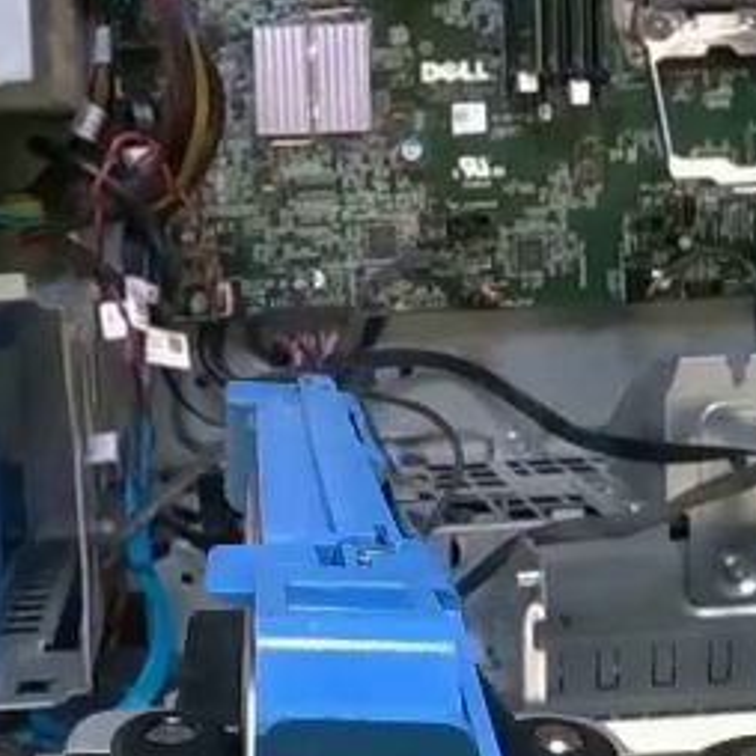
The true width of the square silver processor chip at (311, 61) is 4.5 centimeters.
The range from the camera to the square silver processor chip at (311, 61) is 45.7 centimeters.
